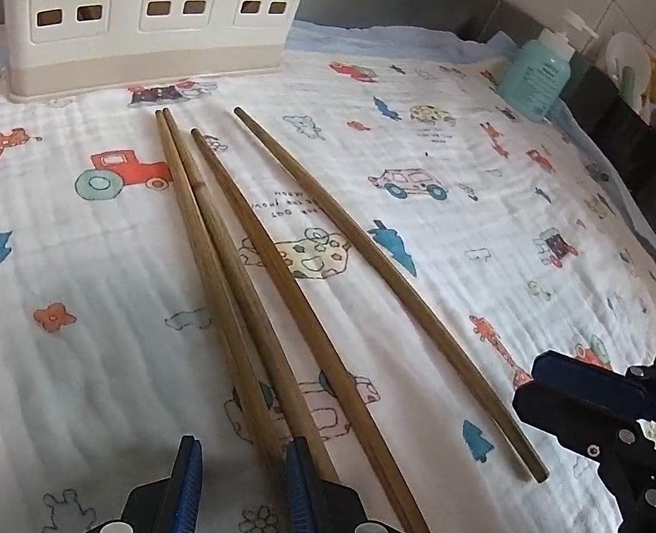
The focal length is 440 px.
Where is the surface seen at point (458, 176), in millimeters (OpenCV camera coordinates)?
(92, -64, 289)

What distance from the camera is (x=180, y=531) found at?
0.241ft

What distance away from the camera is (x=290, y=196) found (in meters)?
0.206

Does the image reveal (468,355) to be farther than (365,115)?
No

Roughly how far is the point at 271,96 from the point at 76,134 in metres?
0.127

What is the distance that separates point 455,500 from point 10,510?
150mm

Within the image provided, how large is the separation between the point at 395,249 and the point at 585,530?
0.167 m

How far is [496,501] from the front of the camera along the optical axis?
0.145 metres

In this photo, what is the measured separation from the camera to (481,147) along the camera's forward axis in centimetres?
34.1

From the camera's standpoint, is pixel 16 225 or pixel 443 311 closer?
pixel 16 225

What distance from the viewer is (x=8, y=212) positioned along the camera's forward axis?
0.145 m

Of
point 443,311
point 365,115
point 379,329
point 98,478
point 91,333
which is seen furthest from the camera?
point 365,115

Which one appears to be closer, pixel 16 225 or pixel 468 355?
pixel 16 225

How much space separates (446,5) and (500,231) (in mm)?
408

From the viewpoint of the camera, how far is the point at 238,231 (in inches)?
7.10

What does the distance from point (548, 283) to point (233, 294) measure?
20.2cm

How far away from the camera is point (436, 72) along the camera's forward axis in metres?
0.434

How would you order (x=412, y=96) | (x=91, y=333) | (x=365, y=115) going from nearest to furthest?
(x=91, y=333)
(x=365, y=115)
(x=412, y=96)

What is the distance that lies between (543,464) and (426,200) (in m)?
0.156

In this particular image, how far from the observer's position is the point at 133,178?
0.593 feet

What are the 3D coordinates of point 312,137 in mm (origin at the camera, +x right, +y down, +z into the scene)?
(-7, -77, 250)

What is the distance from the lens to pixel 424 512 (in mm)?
131

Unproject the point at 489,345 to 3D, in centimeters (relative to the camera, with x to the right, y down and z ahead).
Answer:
(7.8, 3.5, 19.6)
